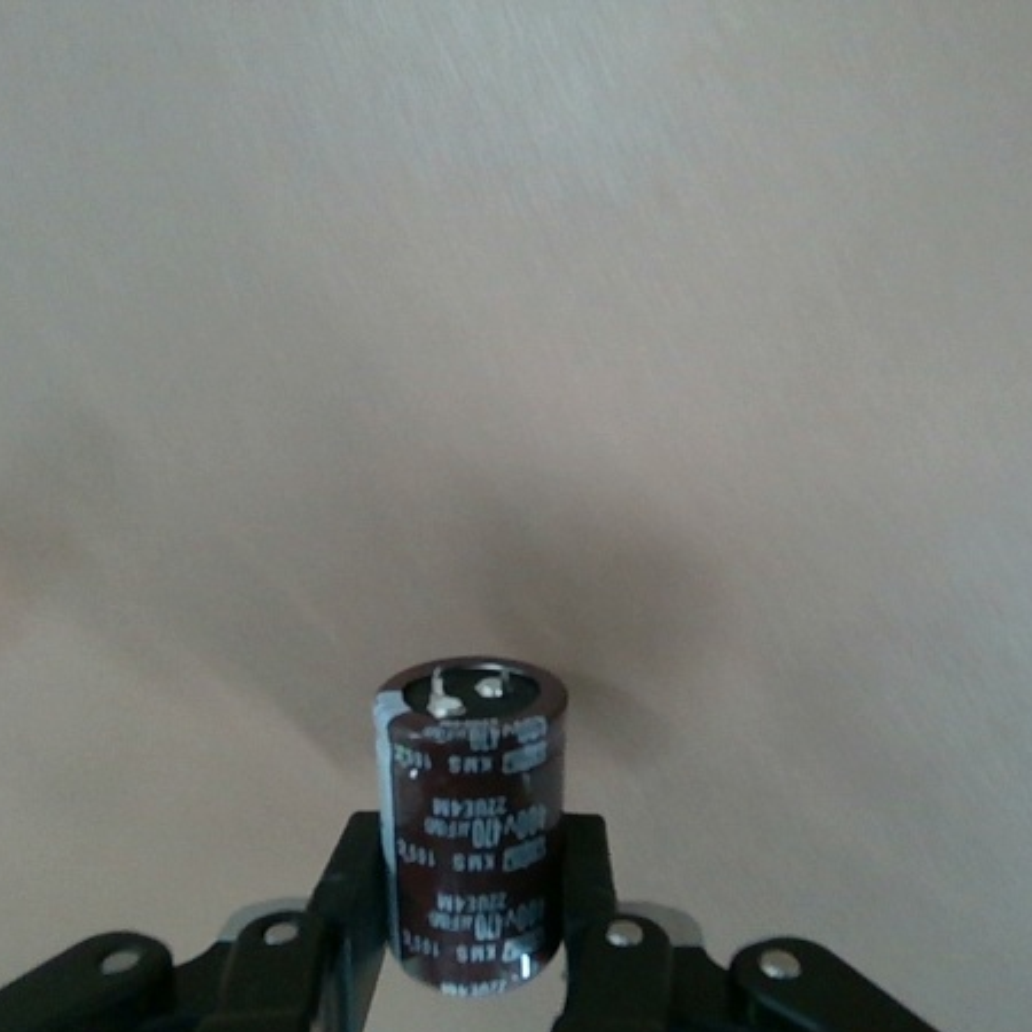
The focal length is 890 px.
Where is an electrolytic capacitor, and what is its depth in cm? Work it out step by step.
Location: (466, 831)
Endpoints: (471, 659), (471, 994)
Size in pixels = 994 - 659 = 335 px
True size: about 5.3 cm
Depth = focal length * true size / size in pixels = 890 * 5.3 / 335 = 14.1 cm
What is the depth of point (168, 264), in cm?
17.1
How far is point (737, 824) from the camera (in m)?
0.177
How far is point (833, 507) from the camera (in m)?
0.159
